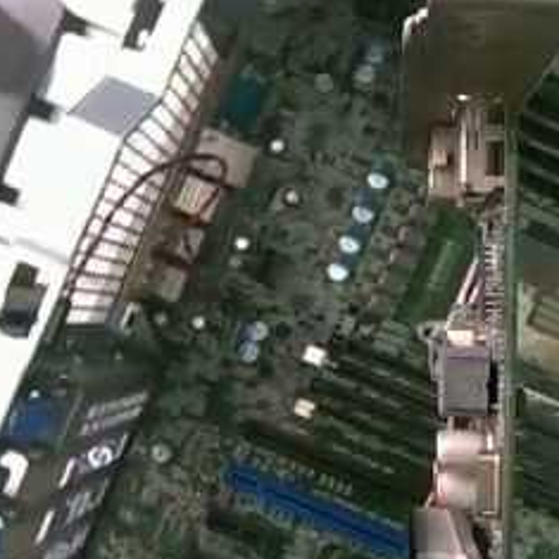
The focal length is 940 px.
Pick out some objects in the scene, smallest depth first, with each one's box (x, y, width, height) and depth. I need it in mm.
- blue plastic object: [5, 395, 59, 50], 277 mm
- blue plastic object: [226, 466, 181, 93], 393 mm

